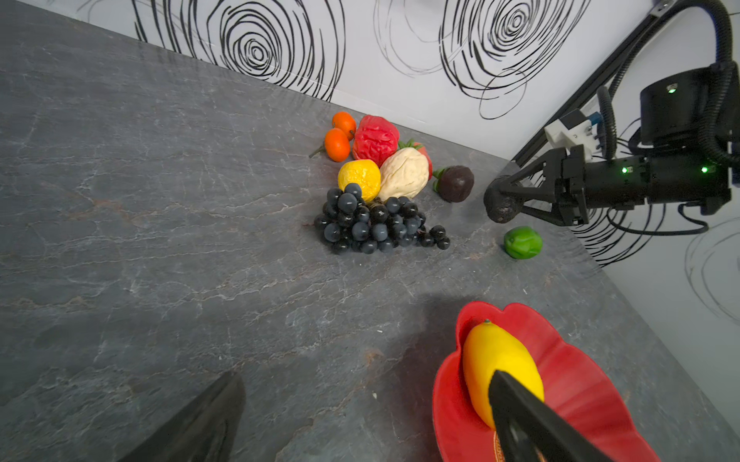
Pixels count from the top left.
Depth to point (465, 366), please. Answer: The depth is 236 mm.
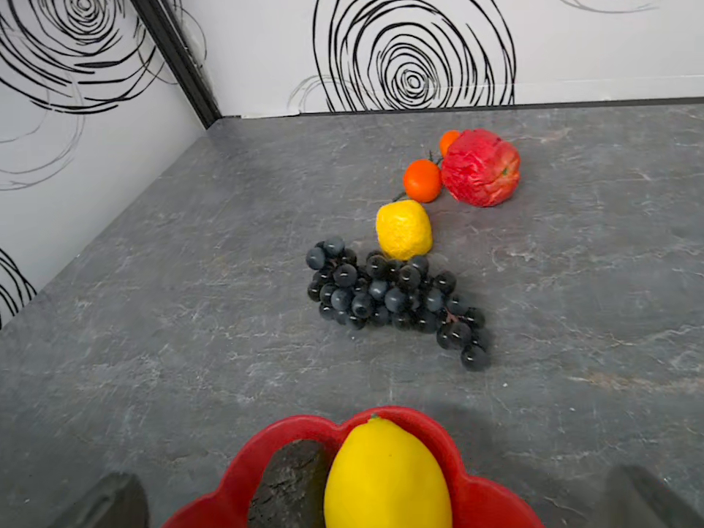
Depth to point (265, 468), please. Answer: The depth is 345 mm.
